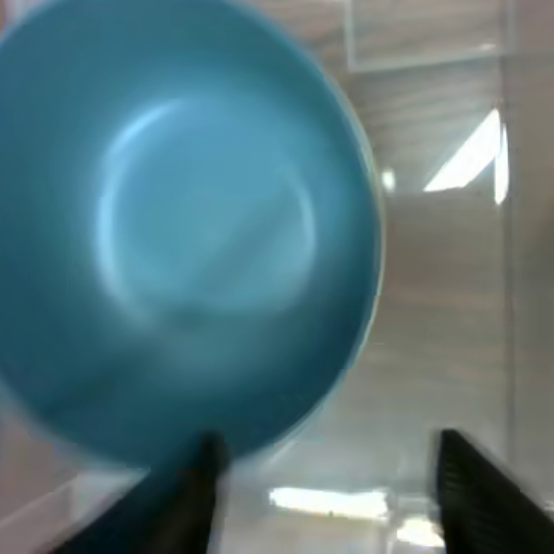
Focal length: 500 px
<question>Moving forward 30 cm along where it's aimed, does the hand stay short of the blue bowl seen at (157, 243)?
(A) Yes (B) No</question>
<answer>B</answer>
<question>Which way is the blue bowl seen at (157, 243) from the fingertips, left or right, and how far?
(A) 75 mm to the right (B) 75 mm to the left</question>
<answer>B</answer>
